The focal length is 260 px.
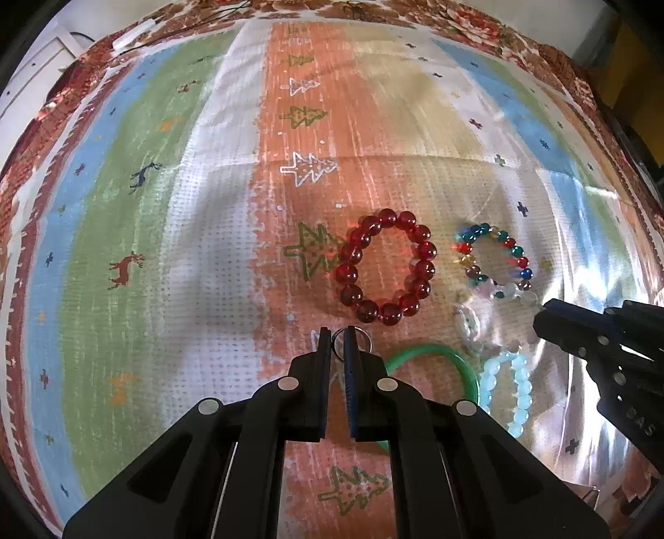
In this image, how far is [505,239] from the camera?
17.1cm

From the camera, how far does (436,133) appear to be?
20.5 centimetres

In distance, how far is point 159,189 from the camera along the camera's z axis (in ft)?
0.520

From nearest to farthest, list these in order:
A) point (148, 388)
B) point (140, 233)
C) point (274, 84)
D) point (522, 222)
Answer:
point (148, 388), point (140, 233), point (522, 222), point (274, 84)

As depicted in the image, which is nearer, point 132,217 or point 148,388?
point 148,388

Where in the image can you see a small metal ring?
(360, 339)

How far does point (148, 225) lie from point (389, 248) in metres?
0.174

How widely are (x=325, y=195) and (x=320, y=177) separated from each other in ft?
0.058

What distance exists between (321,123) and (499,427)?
237mm

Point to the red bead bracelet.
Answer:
[388, 265]

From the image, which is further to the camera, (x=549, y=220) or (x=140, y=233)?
(x=549, y=220)

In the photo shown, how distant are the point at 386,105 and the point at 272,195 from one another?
0.519 feet

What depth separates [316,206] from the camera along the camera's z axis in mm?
168

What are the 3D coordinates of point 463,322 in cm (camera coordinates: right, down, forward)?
(8.3, 3.2, 15.1)

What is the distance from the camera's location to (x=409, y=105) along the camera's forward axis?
21.8cm

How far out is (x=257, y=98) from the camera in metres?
0.206

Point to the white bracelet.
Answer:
(477, 314)

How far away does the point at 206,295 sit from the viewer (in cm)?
13.8

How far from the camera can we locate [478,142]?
0.689 feet

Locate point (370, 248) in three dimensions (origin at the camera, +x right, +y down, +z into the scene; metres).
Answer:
(0.022, -0.016, 0.161)
